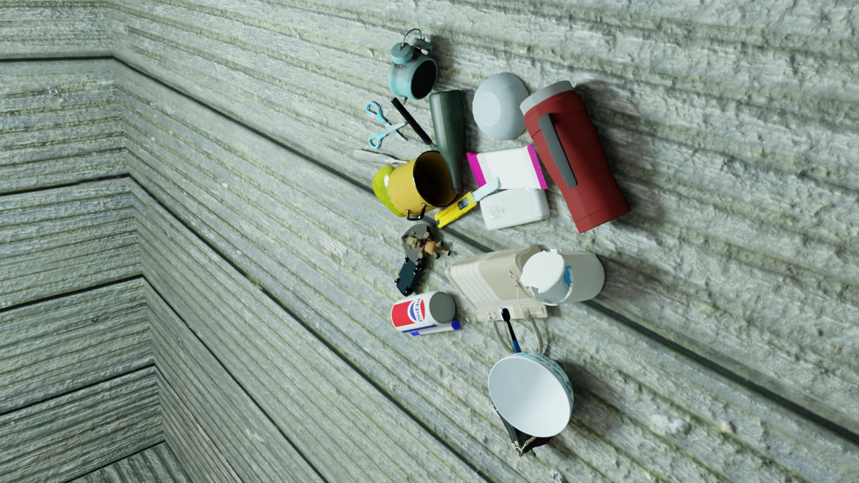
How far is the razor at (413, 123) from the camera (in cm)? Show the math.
Opposite edges: (392, 98), (433, 149)
True size across the line of sight ≈ 11.4 cm
Size in pixels = √((433 - 392)² + (149 - 98)²) = 65 px
Focal length ≈ 620 px
Depth = focal length × true size / size in pixels = 620 × 11.4 / 65 = 108.7 cm
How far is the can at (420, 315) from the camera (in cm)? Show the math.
Opposite edges: (390, 316), (456, 308)
True size across the line of sight ≈ 12.9 cm
Size in pixels = √((456 - 390)² + (316 - 308)²) = 66 px
Depth = focal length × true size / size in pixels = 620 × 12.9 / 66 = 121.2 cm
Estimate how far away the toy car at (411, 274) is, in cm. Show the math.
Opposite edges: (424, 256), (405, 296)
True size across the line of sight ≈ 8.7 cm
Size in pixels = √((424 - 405)² + (296 - 256)²) = 44 px
Depth = focal length × true size / size in pixels = 620 × 8.7 / 44 = 122.6 cm
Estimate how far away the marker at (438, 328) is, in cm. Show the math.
Opposite edges: (412, 335), (460, 323)
True size across the line of sight ≈ 10.0 cm
Size in pixels = √((460 - 412)² + (335 - 323)²) = 49 px
Depth = focal length × true size / size in pixels = 620 × 10.0 / 49 = 126.5 cm
